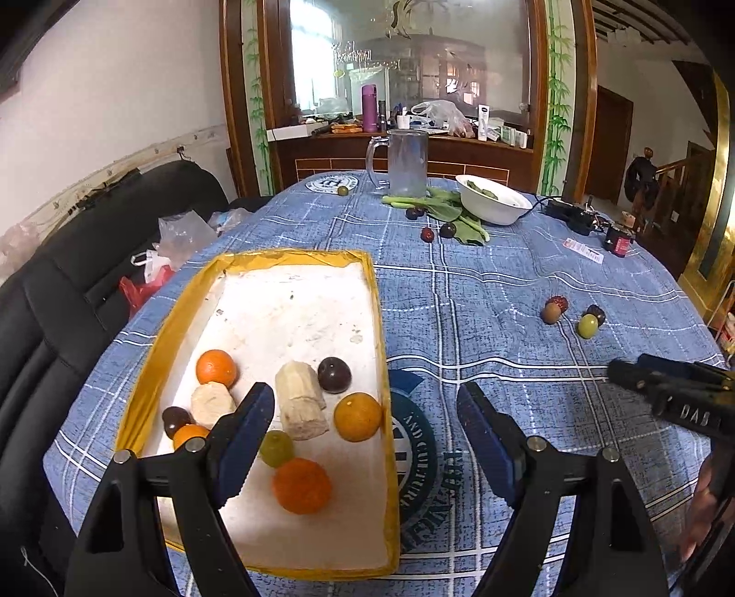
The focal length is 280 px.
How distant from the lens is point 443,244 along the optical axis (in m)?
0.37

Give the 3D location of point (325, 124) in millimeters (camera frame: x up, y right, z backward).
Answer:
(857, -189, -1092)

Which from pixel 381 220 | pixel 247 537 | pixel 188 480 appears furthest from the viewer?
pixel 381 220

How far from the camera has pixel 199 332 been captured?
25.3 cm

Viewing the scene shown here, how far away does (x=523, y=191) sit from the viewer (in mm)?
1020

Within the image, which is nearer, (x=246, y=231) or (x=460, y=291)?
(x=460, y=291)

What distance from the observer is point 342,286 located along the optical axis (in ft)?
1.03

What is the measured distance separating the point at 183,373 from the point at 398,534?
221 mm

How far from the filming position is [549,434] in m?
0.17

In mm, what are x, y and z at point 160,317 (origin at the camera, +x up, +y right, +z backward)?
(-9, -243, -270)

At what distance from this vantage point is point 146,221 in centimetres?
78.4

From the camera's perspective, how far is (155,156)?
0.92m

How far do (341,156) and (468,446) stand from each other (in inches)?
48.02

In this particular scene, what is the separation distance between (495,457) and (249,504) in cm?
15.7

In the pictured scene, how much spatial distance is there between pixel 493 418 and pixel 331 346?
183mm

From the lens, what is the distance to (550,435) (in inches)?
6.60

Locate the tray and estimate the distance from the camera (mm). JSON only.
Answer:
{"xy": [260, 321], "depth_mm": 274}

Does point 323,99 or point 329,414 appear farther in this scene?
point 323,99
